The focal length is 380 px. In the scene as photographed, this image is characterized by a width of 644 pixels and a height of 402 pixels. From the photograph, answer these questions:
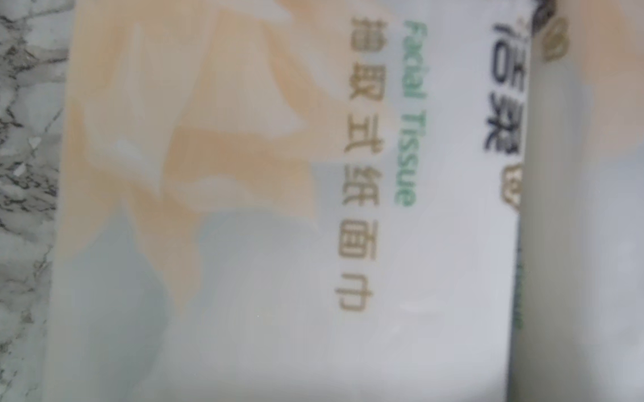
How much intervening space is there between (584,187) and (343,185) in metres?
0.041

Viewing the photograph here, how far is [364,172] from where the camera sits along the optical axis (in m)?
0.072

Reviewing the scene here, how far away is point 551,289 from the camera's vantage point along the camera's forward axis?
0.079 meters

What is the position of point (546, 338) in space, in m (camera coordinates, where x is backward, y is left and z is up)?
(-0.078, -0.041, -0.025)

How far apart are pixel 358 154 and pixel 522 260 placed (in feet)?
0.132

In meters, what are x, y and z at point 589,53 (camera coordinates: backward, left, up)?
(-0.079, -0.044, 0.023)

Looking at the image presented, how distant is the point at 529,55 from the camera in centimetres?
8.5

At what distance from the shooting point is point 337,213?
7.0 centimetres

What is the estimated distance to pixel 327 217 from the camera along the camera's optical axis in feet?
0.229

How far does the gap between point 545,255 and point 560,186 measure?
12 millimetres

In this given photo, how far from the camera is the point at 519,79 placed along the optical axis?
0.081 metres

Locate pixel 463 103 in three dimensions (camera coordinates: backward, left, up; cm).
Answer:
(-7.8, -2.4, 1.6)

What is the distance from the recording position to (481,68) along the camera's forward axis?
0.079m

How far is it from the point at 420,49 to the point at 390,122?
0.54 inches

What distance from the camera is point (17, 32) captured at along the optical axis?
115mm

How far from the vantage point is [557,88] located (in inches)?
3.24
